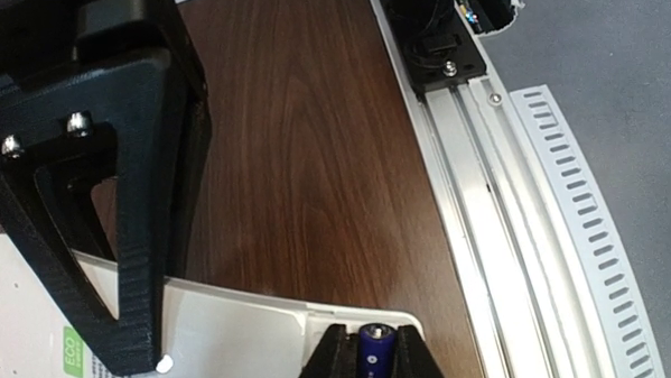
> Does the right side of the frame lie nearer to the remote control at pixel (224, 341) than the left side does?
no
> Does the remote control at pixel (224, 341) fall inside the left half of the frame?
yes
